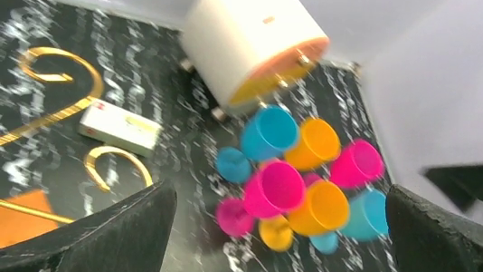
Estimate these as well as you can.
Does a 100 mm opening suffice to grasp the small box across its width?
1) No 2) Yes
2)
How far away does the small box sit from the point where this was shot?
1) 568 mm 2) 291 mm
1)
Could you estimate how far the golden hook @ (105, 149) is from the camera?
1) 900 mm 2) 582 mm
2)
